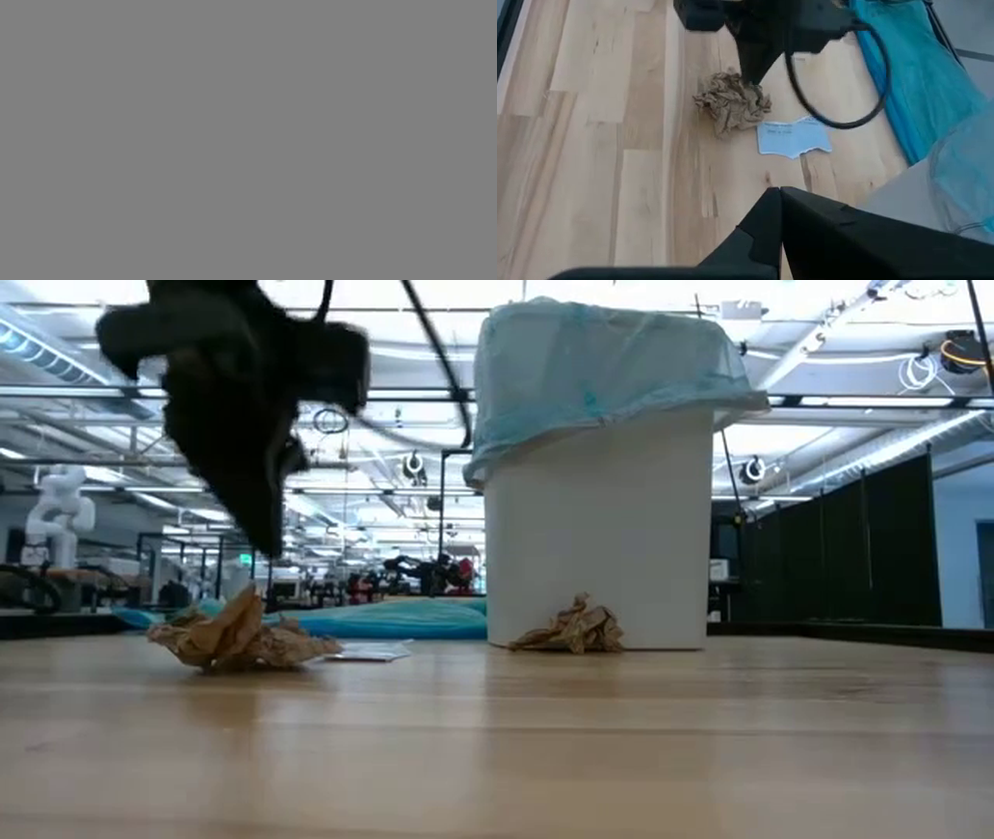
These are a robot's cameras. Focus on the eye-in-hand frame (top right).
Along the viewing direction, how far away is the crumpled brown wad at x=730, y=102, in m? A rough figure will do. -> About 0.41 metres
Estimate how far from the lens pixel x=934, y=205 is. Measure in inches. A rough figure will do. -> About 9 inches
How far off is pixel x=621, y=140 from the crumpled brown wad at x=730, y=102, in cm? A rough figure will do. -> About 14 centimetres
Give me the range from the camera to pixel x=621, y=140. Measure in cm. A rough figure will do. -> About 36 centimetres
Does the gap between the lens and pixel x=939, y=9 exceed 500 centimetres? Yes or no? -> No
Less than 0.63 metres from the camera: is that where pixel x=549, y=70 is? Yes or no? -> Yes
